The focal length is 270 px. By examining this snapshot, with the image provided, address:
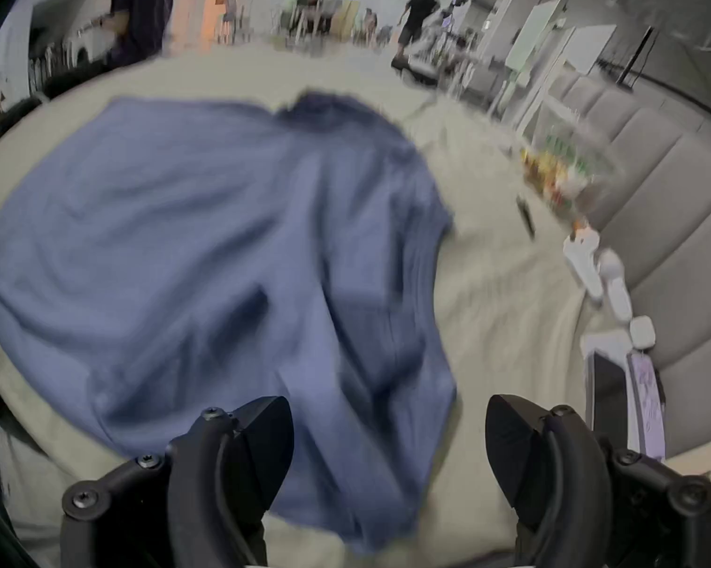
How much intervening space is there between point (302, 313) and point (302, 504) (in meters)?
0.126

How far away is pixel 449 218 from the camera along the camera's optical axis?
29.5 centimetres

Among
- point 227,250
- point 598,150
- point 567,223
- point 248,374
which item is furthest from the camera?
point 567,223

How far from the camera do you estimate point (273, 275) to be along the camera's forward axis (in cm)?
20.4

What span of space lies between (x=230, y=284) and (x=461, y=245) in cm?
24.0

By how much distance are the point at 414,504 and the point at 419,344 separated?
0.381 feet

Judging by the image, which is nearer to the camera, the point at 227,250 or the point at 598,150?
the point at 227,250

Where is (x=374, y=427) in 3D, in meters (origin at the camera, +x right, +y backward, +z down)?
(0.010, -0.157, 0.093)

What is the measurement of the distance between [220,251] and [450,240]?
0.774 feet

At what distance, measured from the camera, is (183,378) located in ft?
0.489

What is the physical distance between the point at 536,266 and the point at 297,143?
361 millimetres

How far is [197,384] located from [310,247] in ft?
0.449

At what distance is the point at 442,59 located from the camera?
277.3 cm

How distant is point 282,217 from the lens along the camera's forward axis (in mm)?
242

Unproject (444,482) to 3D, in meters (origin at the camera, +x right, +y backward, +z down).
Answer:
(0.056, -0.142, 0.137)

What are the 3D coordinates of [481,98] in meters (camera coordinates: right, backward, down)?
(2.111, -3.597, -3.327)

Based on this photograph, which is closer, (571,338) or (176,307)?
(176,307)

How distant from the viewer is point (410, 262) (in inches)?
9.69

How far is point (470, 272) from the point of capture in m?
0.263

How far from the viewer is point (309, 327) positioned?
180 millimetres

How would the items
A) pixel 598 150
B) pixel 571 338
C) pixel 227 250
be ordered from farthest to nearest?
pixel 598 150, pixel 571 338, pixel 227 250

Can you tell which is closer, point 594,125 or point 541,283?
point 541,283

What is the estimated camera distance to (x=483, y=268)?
0.270m
